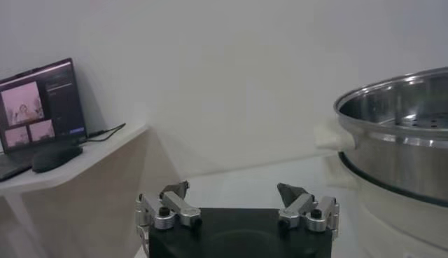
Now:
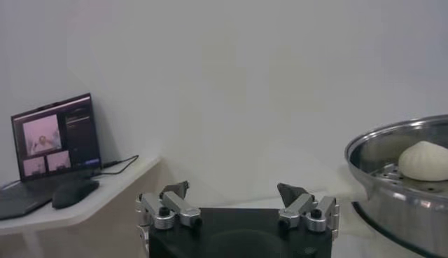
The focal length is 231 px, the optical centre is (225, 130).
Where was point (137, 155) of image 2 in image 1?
[124, 124]
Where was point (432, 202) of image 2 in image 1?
[422, 138]
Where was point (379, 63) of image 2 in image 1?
[375, 22]
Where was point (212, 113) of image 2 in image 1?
[200, 79]
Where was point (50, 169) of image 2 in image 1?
[34, 139]
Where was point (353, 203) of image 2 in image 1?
[340, 153]
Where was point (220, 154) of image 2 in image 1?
[210, 121]
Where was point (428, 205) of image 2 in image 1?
[417, 143]
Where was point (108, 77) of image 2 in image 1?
[89, 40]
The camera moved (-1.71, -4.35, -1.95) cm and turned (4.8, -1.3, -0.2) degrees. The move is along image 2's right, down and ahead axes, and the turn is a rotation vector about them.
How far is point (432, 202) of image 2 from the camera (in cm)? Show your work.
Match in image 1: (422, 138)
Lens distortion: small
Without the rotation = (422, 138) rotated by (-4.8, 1.3, 0.2) degrees = (433, 159)
Shift in y = 159 - 202 = -43 px
Pixels from centre = 159 - 130 = 29 px
Depth = (focal length * move down - pixels from centre * move ahead) / shift = (231 * (-4.35) - 29 * (-1.95)) / (-43) = (-1004.85 - (-56.55)) / (-43) = -948.3 / (-43) = 22.1 cm
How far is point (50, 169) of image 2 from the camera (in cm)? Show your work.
Match in image 1: (34, 139)
Lens distortion: small
Without the rotation = (34, 139) rotated by (-4.8, 1.3, 0.2) degrees = (41, 157)
Shift in y = 157 - 169 = -12 px
Pixels from centre = 157 - 130 = 27 px
Depth = (focal length * move down - pixels from centre * move ahead) / shift = (231 * (-4.35) - 27 * (-1.95)) / (-12) = (-1004.85 - (-52.65)) / (-12) = -952.2 / (-12) = 79.4 cm
